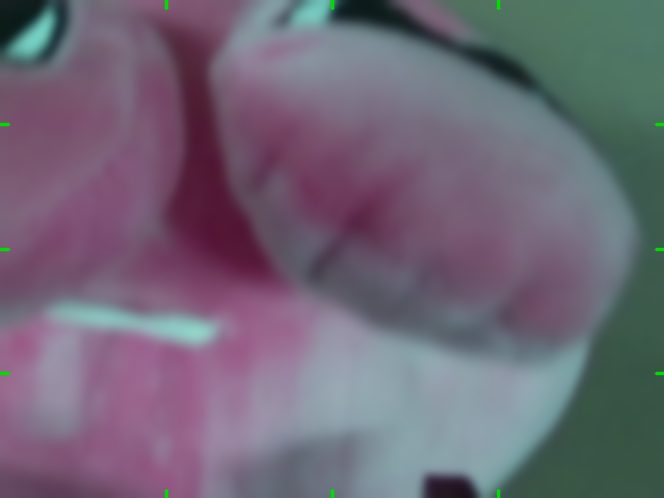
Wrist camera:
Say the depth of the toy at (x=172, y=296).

14.4 cm.

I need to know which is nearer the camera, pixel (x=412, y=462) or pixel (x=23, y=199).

Pixel (x=23, y=199).

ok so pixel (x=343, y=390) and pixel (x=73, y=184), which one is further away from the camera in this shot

Pixel (x=343, y=390).

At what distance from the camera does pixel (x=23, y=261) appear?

10.6 cm.

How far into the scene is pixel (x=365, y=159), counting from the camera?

11.3 cm.

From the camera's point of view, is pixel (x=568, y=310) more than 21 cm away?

No.

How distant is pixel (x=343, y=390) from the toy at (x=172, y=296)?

3.4 cm.

